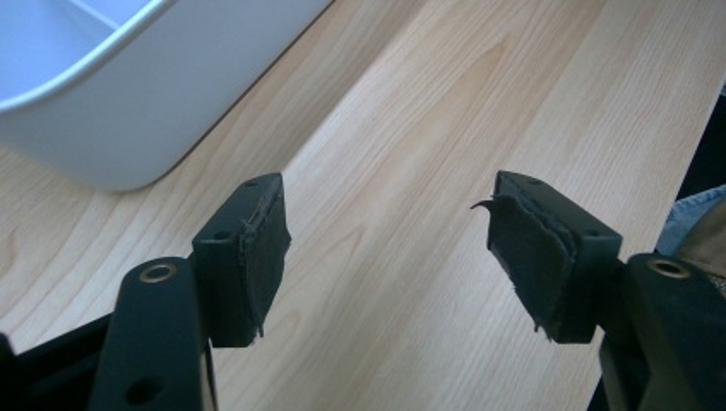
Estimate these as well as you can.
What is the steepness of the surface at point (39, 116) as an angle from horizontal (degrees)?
83
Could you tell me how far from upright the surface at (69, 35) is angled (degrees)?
79
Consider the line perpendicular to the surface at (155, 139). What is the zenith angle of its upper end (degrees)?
86
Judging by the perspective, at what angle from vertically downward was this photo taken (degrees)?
20
